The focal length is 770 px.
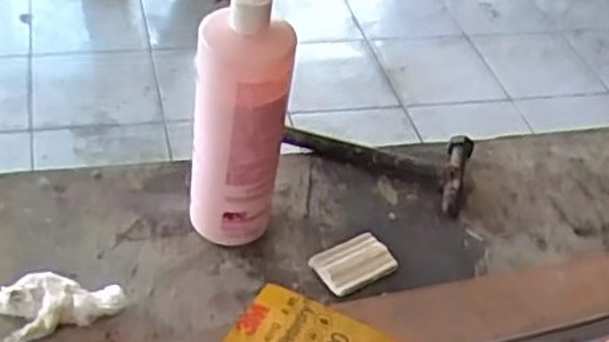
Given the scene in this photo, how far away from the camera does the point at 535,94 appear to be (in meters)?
2.076

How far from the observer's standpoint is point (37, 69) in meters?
1.808

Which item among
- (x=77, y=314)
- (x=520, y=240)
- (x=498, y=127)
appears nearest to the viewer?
(x=77, y=314)

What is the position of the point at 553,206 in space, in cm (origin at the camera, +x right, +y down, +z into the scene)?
(26.7, 3.9, 83.9)

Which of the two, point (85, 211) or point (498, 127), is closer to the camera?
point (85, 211)

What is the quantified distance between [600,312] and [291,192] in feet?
1.024

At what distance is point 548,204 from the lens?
2.761ft

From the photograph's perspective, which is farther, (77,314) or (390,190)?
(390,190)

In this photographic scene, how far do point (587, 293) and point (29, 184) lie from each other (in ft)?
1.800

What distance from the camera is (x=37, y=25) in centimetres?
194.4

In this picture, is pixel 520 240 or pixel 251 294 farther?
pixel 520 240

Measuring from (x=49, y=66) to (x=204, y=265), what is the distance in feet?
4.159

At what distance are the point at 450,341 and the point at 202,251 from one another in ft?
0.793

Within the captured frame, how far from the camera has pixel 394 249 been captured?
75.3cm

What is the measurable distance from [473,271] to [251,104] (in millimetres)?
290

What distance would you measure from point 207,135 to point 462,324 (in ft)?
0.918

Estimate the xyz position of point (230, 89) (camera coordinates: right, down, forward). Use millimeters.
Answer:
(-60, -65, 621)

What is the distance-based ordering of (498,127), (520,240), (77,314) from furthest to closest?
(498,127) → (520,240) → (77,314)

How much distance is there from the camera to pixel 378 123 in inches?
75.63

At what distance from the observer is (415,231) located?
2.552 feet

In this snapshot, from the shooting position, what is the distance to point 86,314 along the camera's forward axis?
0.641 meters

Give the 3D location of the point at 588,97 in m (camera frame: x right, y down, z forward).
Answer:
(0.757, -0.194, 2.109)

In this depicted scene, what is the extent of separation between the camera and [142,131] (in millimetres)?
1725
